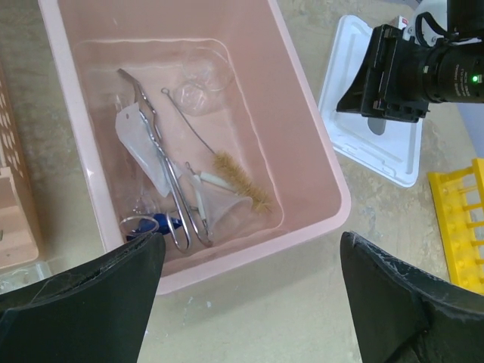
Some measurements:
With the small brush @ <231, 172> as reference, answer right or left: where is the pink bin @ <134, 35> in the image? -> left
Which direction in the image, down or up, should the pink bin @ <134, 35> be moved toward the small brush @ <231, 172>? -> down
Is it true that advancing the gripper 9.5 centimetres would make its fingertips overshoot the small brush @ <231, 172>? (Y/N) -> N
